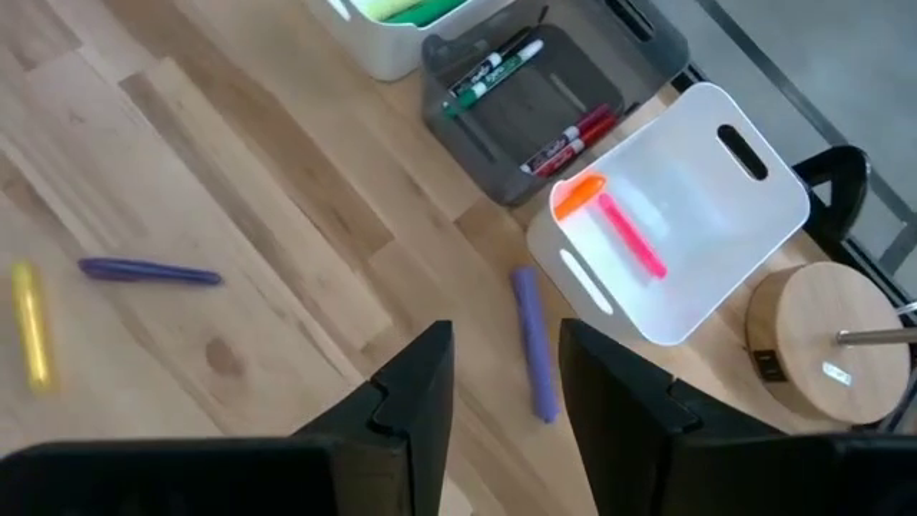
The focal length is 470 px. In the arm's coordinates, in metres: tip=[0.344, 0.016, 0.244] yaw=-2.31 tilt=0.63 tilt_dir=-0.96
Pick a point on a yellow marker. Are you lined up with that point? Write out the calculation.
Yellow marker: pixel (26, 285)
Going straight down, the gripper lands at: (428, 365)
Offset right in the picture: about -0.270 m
Offset up in the picture: about 0.049 m
Picture right, in the arm's axes = (cos(yaw), sin(yaw)) = (cos(-2.31), sin(-2.31)) = (-0.674, -0.739)
Picture up, in the arm's axes = (-sin(yaw), cos(yaw)) = (0.739, -0.674)
Move = offset right * picture right + offset up * picture up = -0.270 * (-0.674, -0.739) + 0.049 * (0.739, -0.674) = (0.218, 0.167) m
Target = tip + move = (0.344, 0.016) + (0.218, 0.167) = (0.562, 0.183) m
Distance to move = sqrt(0.218^2 + 0.167^2) = 0.275 m
Lined up (within 0.02 m)? 0.275 >= 0.02, so no
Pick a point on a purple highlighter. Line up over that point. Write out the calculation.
Purple highlighter: pixel (523, 277)
Going straight down, the gripper lands at: (428, 365)
Offset right in the picture: about 0.075 m
Offset up in the picture: about 0.069 m
Picture right, in the arm's axes = (cos(yaw), sin(yaw)) = (cos(-2.31), sin(-2.31)) = (-0.674, -0.739)
Picture up, in the arm's axes = (-sin(yaw), cos(yaw)) = (0.739, -0.674)
Move = offset right * picture right + offset up * picture up = 0.075 * (-0.674, -0.739) + 0.069 * (0.739, -0.674) = (0.000, -0.102) m
Target = tip + move = (0.344, 0.016) + (0.000, -0.102) = (0.344, -0.086) m
Distance to move = sqrt(0.000^2 + (-0.102)^2) = 0.102 m
Lined up to begin with (within 0.02 m)? 0.102 >= 0.02, so no
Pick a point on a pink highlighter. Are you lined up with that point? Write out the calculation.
Pink highlighter: pixel (632, 237)
Going straight down, the gripper lands at: (428, 365)
Offset right in the picture: about 0.175 m
Offset up in the picture: about 0.109 m
Picture right, in the arm's axes = (cos(yaw), sin(yaw)) = (cos(-2.31), sin(-2.31)) = (-0.674, -0.739)
Picture up, in the arm's axes = (-sin(yaw), cos(yaw)) = (0.739, -0.674)
Move = offset right * picture right + offset up * picture up = 0.175 * (-0.674, -0.739) + 0.109 * (0.739, -0.674) = (-0.037, -0.203) m
Target = tip + move = (0.344, 0.016) + (-0.037, -0.203) = (0.307, -0.187) m
Distance to move = sqrt((-0.037)^2 + (-0.203)^2) = 0.206 m
Lined up (within 0.02 m)? 0.206 >= 0.02, so no
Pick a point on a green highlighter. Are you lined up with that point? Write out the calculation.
Green highlighter: pixel (505, 70)
Going straight down, the gripper lands at: (428, 365)
Offset right in the picture: about 0.062 m
Offset up in the picture: about 0.258 m
Picture right, in the arm's axes = (cos(yaw), sin(yaw)) = (cos(-2.31), sin(-2.31)) = (-0.674, -0.739)
Picture up, in the arm's axes = (-sin(yaw), cos(yaw)) = (0.739, -0.674)
Move = offset right * picture right + offset up * picture up = 0.062 * (-0.674, -0.739) + 0.258 * (0.739, -0.674) = (0.149, -0.220) m
Target = tip + move = (0.344, 0.016) + (0.149, -0.220) = (0.493, -0.204) m
Distance to move = sqrt(0.149^2 + (-0.220)^2) = 0.266 m
Lined up (within 0.02 m)? 0.266 >= 0.02, so no
